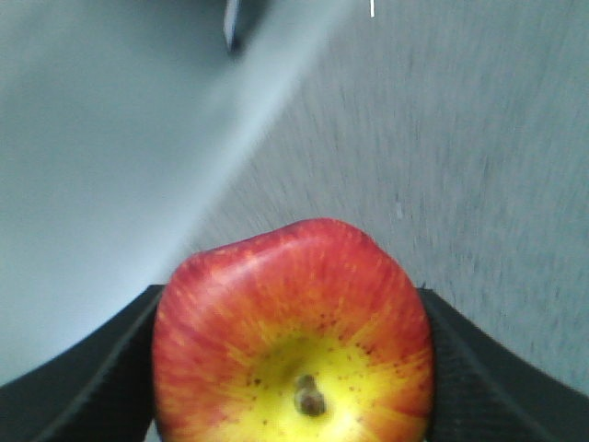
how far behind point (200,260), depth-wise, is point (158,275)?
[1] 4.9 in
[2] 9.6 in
2
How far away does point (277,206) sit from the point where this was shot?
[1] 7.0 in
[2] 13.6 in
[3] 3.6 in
2
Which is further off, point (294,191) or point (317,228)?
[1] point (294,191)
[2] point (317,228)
1
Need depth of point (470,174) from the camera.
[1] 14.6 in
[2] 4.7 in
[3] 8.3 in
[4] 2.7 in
1
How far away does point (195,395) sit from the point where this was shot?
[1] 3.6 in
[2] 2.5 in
1
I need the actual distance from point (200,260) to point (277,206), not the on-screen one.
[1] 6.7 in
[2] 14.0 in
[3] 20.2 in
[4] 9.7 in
4
